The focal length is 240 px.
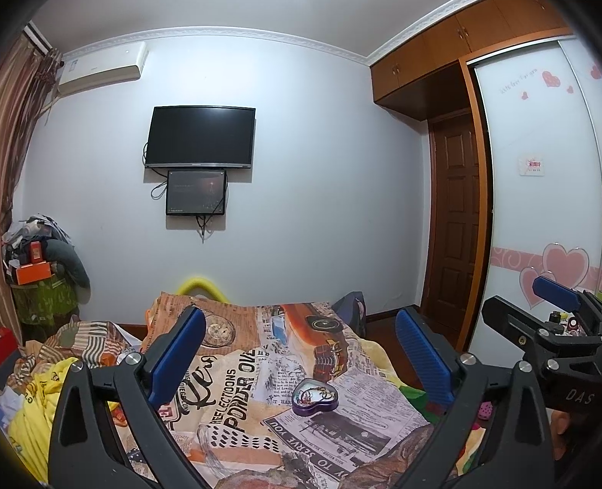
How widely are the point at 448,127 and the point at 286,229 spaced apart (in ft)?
5.992

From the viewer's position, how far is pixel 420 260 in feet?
7.221

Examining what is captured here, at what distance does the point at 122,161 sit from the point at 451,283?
9.301 ft

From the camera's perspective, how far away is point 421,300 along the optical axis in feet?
7.136

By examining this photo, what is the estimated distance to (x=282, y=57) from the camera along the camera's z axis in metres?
1.475

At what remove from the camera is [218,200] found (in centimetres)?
141.7

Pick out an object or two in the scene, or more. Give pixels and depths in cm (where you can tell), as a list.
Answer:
- wardrobe [545,211]
- purple heart-shaped tin [315,397]: 43.6 cm
- door [457,226]: 175.2 cm
- yellow cloth [29,410]

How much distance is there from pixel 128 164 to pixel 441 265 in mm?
2727

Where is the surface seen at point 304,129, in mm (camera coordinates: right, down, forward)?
(26, -866, 1623)

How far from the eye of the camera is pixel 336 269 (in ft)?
6.085

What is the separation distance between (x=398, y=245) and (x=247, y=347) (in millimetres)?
1767

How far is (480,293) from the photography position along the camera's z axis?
1006 millimetres

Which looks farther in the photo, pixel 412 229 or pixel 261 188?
pixel 412 229

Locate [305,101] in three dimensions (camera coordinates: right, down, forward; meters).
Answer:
(0.039, -1.125, 1.595)

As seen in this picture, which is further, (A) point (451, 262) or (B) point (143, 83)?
(A) point (451, 262)

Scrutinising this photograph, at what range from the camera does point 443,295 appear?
188.8cm

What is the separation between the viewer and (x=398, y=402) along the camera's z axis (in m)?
0.407

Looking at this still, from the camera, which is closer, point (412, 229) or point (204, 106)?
point (204, 106)
